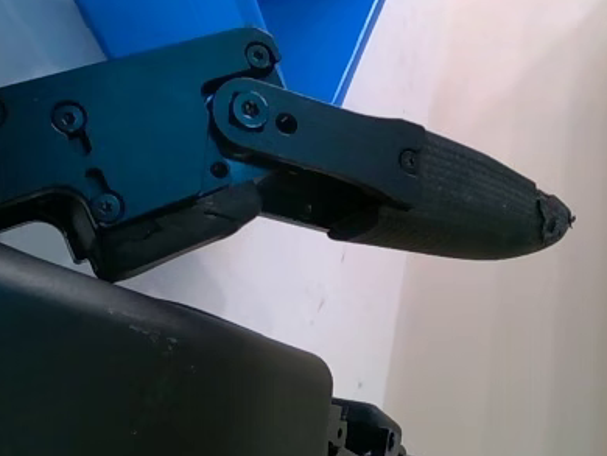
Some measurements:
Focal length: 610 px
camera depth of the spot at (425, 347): 19.4 inches
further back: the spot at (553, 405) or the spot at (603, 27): the spot at (603, 27)
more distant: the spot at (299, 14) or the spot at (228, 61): the spot at (299, 14)
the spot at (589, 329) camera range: 18.2 inches
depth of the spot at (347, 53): 10.1 inches
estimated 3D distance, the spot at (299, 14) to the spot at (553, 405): 13.2 inches
